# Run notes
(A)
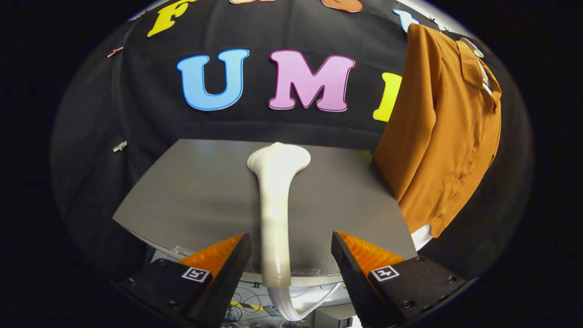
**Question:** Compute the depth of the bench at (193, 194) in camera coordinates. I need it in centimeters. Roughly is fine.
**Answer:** 25 cm

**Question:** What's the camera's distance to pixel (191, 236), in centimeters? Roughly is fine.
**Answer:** 19 cm

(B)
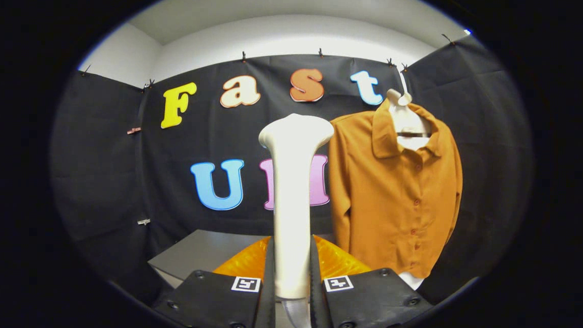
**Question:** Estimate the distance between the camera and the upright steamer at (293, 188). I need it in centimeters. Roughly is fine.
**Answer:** 13 cm

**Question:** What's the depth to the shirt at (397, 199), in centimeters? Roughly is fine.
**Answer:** 33 cm

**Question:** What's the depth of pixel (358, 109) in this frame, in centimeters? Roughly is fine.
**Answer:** 90 cm

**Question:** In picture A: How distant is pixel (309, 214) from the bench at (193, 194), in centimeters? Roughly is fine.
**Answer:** 20 cm

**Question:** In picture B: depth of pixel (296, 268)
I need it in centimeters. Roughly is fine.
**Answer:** 10 cm

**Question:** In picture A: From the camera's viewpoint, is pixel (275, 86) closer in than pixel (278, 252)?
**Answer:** No

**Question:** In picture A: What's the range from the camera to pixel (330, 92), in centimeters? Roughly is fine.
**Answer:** 65 cm

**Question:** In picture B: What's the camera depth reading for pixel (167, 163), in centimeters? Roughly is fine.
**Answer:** 84 cm

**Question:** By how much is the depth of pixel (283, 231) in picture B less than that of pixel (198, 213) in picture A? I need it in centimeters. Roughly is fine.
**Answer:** 10 cm

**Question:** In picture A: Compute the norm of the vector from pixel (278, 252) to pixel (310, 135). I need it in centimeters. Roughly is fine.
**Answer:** 69 cm

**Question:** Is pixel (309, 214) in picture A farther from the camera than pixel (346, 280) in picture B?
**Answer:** Yes

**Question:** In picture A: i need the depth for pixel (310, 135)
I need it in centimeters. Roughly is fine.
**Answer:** 79 cm

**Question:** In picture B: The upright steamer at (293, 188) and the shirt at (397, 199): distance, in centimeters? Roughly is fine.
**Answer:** 33 cm

